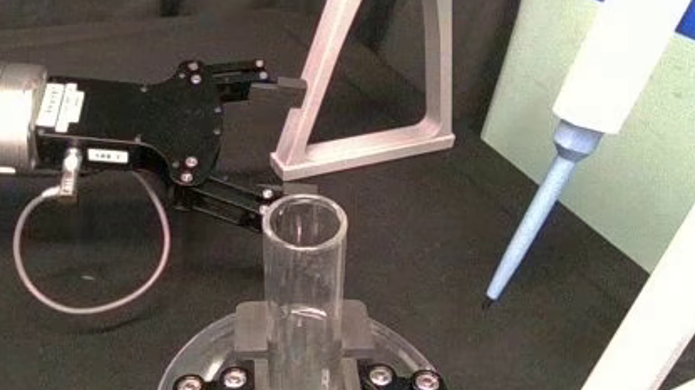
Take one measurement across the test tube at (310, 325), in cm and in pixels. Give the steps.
Actual size ≈ 1.5 cm
Opposite edges: (268, 325), (340, 325)
Size in the image = 340 − 268 = 72 px
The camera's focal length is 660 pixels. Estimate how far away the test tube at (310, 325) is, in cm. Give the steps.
Depth = focal length × actual size / size in the image = 660 × 1.5 / 72 = 13.8 cm
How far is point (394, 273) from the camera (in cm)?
43.7
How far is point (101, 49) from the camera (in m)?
0.724
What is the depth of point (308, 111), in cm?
49.7
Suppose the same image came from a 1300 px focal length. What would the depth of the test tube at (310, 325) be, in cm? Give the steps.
Depth = focal length × actual size / size in the image = 1300 × 1.5 / 72 = 27.1 cm
